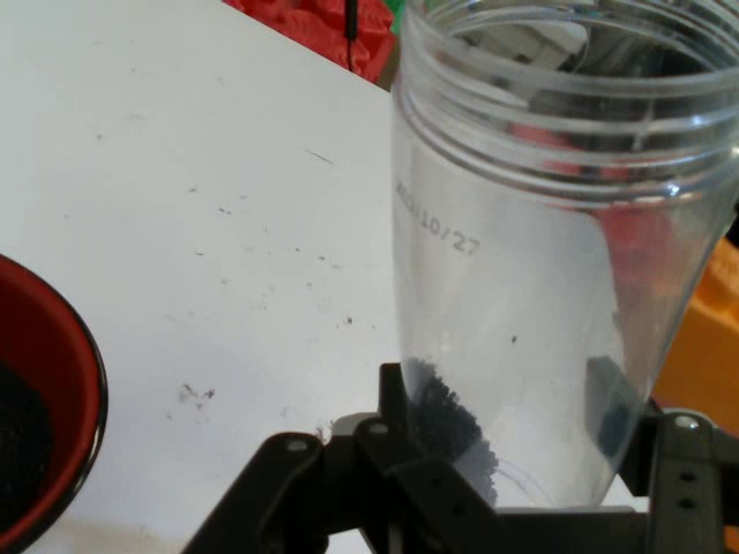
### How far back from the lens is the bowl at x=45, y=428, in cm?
About 28.6 centimetres.

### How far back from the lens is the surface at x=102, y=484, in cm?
About 31.1 centimetres.

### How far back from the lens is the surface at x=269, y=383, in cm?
About 38.7 centimetres.

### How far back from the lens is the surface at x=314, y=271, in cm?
About 46.6 centimetres.

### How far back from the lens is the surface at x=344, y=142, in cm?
About 59.8 centimetres.

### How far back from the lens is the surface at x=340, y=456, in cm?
About 13.7 centimetres.

